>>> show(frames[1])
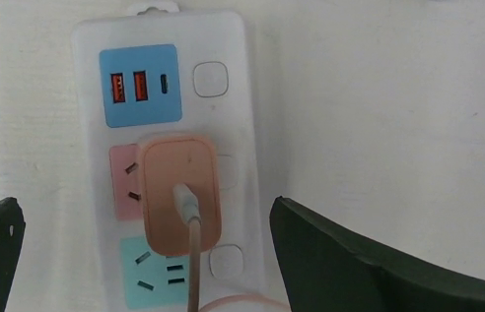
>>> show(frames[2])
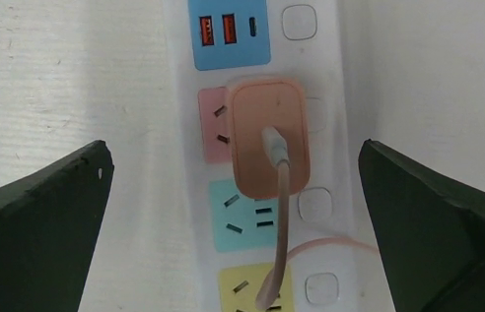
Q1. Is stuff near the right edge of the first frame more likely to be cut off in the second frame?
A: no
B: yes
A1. B: yes

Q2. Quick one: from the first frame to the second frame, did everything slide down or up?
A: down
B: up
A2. B: up

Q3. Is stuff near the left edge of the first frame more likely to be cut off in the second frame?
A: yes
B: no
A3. B: no

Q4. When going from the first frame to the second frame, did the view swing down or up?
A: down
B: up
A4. A: down

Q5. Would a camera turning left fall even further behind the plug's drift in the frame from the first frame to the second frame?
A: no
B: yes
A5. B: yes

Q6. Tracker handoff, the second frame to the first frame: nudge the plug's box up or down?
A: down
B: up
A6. A: down

